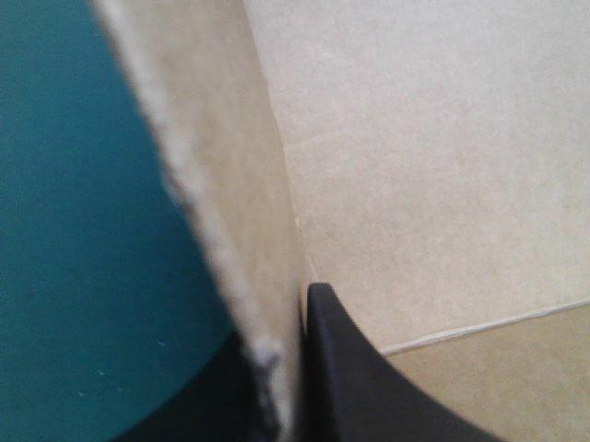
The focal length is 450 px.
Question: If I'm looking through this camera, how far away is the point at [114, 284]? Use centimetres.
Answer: Looks like 17.8 cm.

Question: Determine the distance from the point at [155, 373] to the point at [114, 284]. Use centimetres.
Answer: 4.3 cm

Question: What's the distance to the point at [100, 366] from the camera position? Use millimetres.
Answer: The point at [100, 366] sits about 189 mm away.

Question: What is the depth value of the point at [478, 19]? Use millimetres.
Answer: Estimated at 165 mm.

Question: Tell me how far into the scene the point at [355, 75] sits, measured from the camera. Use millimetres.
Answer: Around 169 mm.

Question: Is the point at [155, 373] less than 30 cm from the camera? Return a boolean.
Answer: True

